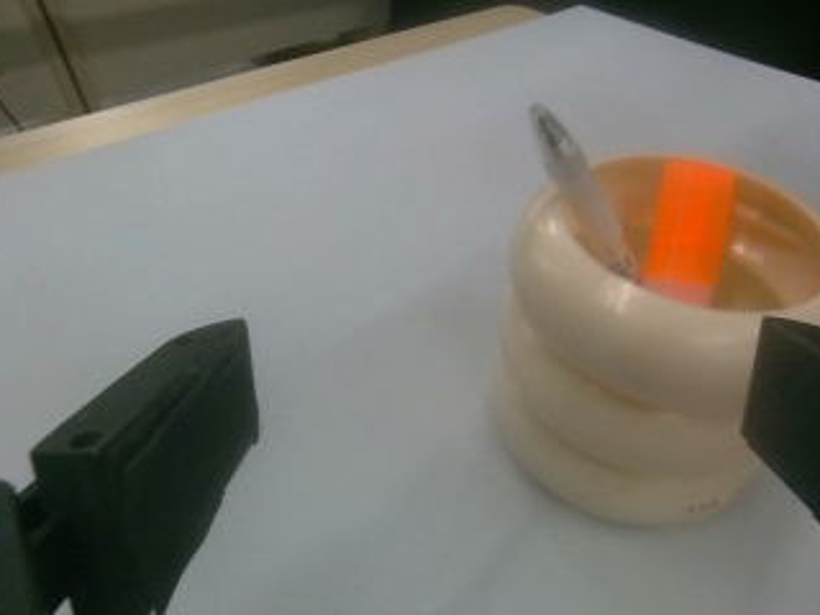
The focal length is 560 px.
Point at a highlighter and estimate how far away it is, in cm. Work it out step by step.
Position in the image: (693, 213)
Edge pixels: (654, 224), (727, 239)
Size in pixels = sqrt((727 - 654)**2 + (239 - 224)**2) = 75 px
Actual size ~ 2.5 cm
Depth = focal length * actual size / size in pixels = 560 * 2.5 / 75 = 18.7 cm
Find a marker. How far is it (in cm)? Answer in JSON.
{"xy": [559, 152], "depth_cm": 15.4}
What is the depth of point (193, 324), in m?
0.259
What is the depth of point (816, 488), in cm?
7.9
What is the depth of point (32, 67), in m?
1.196
